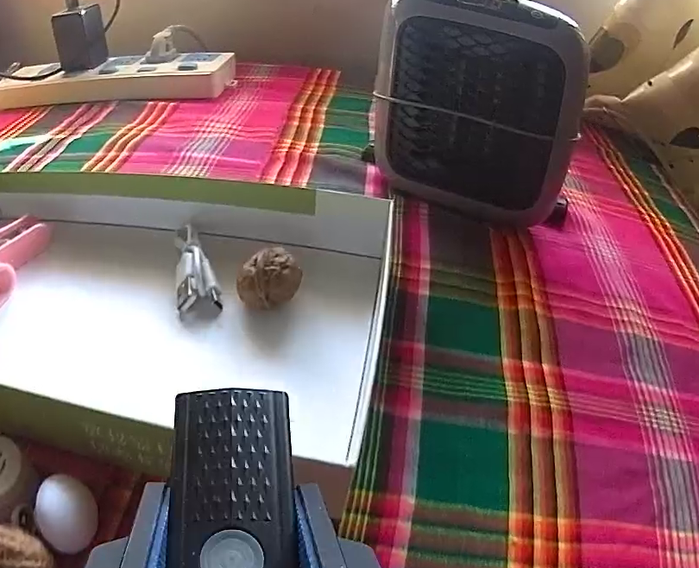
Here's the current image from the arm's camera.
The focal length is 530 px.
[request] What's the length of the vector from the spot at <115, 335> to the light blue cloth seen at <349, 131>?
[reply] I can't answer that: there isn't a light blue cloth in the photo.
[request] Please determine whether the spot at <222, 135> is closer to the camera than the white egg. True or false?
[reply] false
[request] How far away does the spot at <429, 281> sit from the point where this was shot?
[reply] About 26.6 cm.
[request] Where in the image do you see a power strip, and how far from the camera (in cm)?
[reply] <112, 79>, 43.6 cm
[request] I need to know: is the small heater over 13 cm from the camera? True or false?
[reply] true
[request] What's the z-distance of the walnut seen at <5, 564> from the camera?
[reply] Roughly 11.0 cm.
